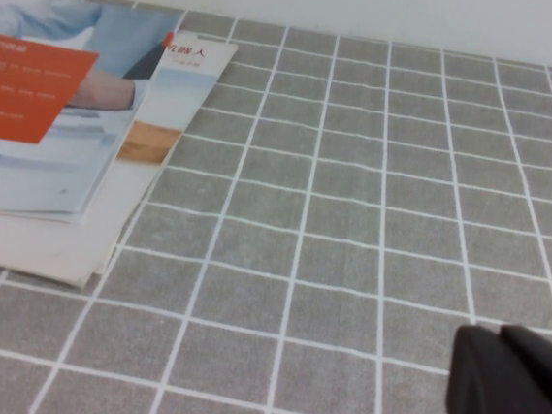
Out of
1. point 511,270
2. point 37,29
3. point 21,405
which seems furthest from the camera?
point 37,29

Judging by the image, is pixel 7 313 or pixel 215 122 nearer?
pixel 7 313

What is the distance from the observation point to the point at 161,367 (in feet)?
0.86

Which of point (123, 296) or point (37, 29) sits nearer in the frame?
point (123, 296)

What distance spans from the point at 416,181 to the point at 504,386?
0.31m

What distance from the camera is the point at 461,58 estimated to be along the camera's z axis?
21.35 inches

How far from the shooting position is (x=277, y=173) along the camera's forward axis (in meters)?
0.38

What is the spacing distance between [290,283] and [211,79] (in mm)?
214

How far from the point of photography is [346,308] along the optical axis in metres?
0.30

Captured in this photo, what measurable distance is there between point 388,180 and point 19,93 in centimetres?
25.9

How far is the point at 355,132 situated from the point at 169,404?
250mm

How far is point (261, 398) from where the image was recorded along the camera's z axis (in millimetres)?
257

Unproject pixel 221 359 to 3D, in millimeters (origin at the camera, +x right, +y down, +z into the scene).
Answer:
(-25, 70, 270)

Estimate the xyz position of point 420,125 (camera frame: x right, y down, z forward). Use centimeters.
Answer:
(10.9, -6.1, 44.8)

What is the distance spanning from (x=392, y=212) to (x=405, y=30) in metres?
0.25

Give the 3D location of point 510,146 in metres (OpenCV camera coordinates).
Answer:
(0.171, -0.044, 0.437)

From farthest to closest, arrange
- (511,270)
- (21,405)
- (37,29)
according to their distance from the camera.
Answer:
(37,29), (511,270), (21,405)

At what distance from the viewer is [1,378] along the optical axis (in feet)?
0.82

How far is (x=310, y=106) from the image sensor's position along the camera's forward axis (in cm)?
45.1

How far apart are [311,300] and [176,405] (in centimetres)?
8.9

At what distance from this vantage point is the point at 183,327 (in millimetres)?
281

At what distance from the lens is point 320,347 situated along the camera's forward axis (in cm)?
28.1
